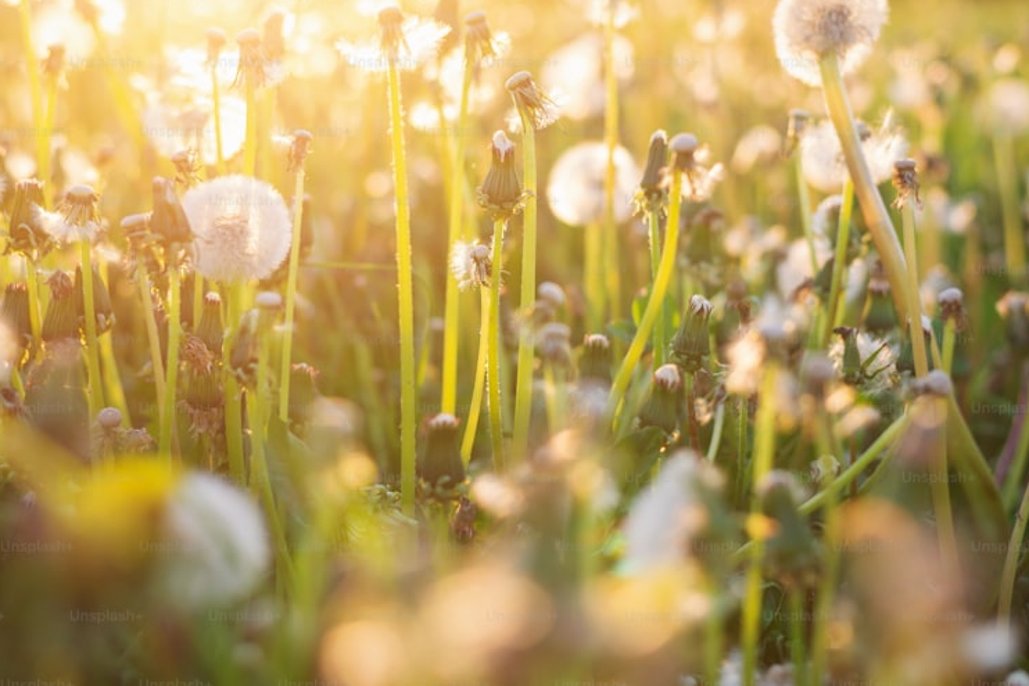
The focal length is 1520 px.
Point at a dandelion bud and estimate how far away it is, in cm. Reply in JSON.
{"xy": [502, 180], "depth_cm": 56.0}
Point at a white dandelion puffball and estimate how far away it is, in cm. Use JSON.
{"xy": [212, 542], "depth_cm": 40.5}
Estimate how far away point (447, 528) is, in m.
0.544
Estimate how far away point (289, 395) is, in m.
0.641
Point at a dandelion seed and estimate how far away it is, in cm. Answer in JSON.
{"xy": [828, 20], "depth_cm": 58.9}
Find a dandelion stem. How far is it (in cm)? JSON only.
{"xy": [405, 297], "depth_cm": 57.5}
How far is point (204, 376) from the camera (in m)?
0.579
